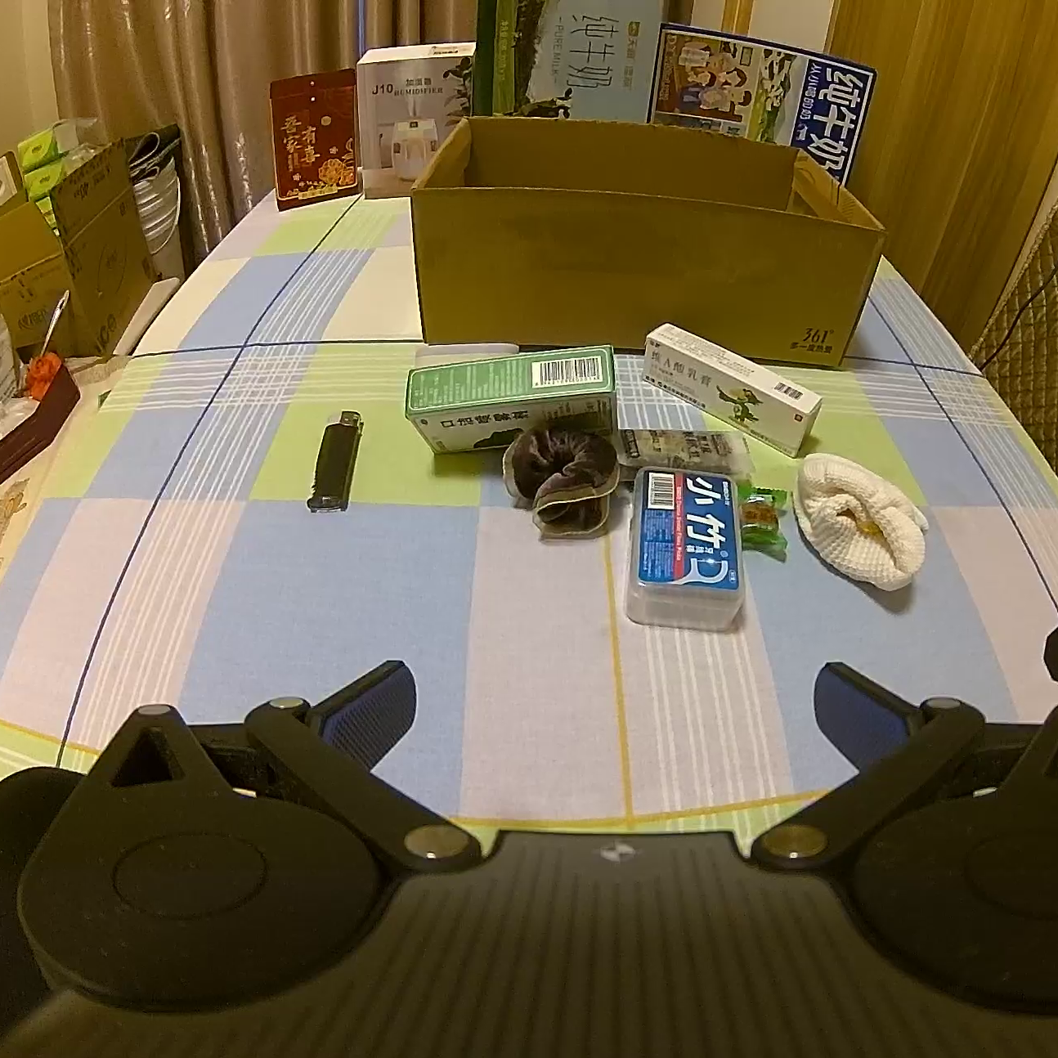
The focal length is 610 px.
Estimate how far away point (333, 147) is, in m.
0.562
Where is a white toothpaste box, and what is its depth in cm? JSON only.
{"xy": [731, 385], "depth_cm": 38.6}
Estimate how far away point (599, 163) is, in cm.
50.9
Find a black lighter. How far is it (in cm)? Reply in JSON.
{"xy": [336, 460], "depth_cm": 33.7}
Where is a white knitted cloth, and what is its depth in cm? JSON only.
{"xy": [866, 524], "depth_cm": 30.8}
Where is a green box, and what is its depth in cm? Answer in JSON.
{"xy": [510, 397], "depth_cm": 30.8}
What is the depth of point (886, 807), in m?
0.064
